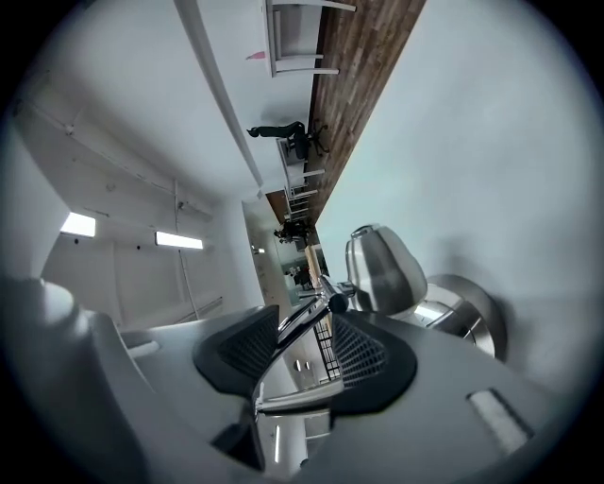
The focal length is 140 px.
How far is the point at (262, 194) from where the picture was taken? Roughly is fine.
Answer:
4.24 m
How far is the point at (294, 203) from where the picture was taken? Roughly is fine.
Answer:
4.91 m
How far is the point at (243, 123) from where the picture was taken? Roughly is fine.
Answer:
1.87 m
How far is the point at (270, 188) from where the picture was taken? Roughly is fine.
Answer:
4.15 m
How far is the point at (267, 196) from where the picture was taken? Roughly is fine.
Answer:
4.53 m
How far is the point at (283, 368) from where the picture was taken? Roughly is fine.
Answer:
3.37 m
